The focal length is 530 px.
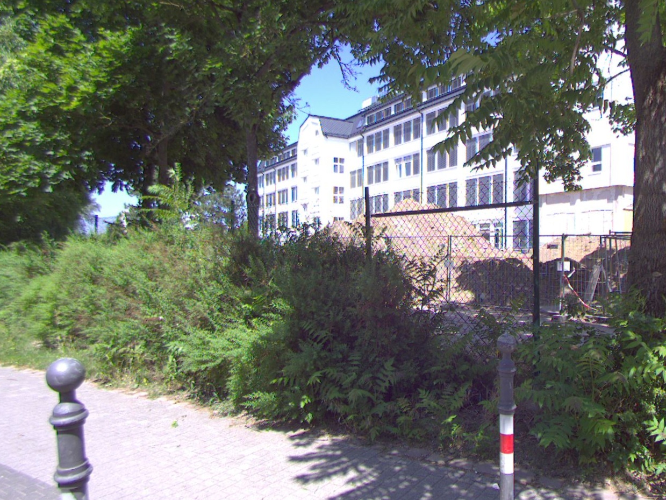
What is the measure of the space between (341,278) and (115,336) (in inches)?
114

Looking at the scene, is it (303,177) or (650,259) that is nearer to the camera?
(650,259)

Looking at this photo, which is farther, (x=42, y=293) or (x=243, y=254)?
(x=42, y=293)

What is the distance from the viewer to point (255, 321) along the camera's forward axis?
207 inches

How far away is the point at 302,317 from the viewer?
4.90m

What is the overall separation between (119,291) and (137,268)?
340 mm

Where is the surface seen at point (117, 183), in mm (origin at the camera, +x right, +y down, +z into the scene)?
(-4954, -1474, 13164)

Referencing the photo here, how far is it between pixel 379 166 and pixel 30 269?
58677 millimetres

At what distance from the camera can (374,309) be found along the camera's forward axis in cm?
468

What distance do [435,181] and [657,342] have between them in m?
53.9

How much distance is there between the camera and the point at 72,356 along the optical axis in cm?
685

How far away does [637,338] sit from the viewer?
357cm

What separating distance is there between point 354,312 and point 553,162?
41.7ft

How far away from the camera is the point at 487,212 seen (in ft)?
159

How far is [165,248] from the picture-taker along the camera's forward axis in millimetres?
7011

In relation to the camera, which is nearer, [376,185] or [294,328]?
[294,328]

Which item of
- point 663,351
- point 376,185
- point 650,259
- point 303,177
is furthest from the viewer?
point 303,177

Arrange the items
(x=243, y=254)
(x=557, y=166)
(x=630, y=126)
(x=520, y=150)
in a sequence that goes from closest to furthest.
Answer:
(x=520, y=150)
(x=630, y=126)
(x=243, y=254)
(x=557, y=166)

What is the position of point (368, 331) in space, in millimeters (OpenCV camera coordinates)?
(317, 689, 4639)

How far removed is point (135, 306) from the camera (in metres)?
5.71

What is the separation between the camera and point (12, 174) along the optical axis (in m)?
9.59

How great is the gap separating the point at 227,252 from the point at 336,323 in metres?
1.84

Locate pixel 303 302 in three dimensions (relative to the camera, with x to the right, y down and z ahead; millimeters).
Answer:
(-257, 460, 4860)
